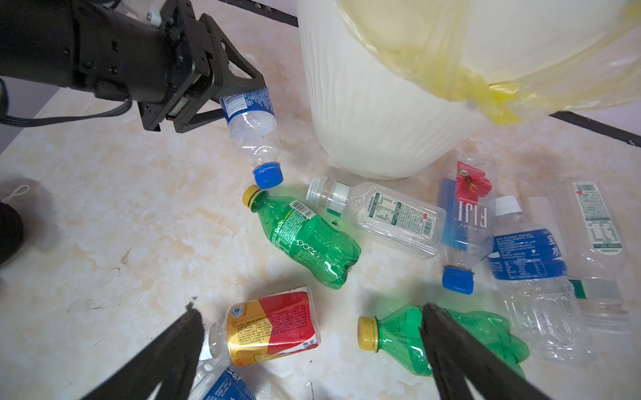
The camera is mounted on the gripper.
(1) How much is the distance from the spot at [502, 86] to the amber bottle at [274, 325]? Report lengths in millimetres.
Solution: 259 millimetres
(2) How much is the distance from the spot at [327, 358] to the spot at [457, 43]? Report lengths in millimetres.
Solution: 306 millimetres
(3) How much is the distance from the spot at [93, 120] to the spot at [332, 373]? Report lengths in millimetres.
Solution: 513 millimetres
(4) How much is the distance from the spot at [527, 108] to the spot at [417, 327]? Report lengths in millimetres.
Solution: 203 millimetres
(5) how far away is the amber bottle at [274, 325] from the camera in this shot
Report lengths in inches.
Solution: 9.0 inches
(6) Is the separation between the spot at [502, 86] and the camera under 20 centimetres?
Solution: yep
